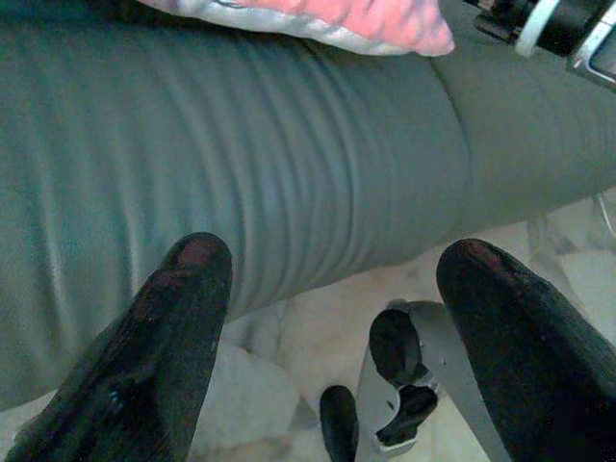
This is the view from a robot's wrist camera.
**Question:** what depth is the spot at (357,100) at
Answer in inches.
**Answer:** 11.6 inches

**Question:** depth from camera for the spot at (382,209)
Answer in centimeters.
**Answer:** 30.5 centimeters

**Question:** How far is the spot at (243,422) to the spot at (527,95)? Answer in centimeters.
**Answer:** 61.9 centimeters

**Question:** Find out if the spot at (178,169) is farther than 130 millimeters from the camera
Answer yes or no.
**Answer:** yes

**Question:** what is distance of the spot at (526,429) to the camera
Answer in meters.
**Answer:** 0.068 meters

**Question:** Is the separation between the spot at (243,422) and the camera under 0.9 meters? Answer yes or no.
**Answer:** yes

